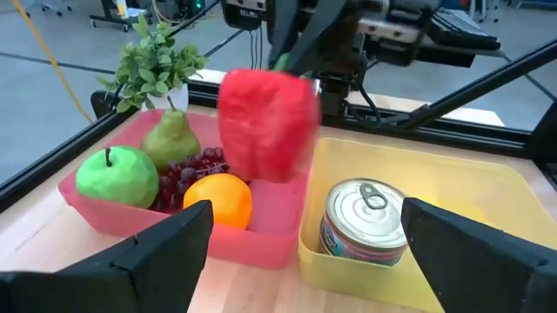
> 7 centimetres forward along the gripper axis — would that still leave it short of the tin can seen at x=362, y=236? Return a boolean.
True
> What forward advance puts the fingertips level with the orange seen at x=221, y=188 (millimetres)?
171 millimetres.
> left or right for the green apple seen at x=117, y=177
Left.
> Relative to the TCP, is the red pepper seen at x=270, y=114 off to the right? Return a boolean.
False
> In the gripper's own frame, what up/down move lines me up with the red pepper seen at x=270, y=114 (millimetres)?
Up 22 millimetres.
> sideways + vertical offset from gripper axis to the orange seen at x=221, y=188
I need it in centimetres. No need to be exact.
Left 7 centimetres, then down 7 centimetres.
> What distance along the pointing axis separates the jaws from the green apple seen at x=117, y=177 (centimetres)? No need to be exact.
17 centimetres.
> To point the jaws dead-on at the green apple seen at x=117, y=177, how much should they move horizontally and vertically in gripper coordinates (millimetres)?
Left 178 millimetres, then down 60 millimetres.
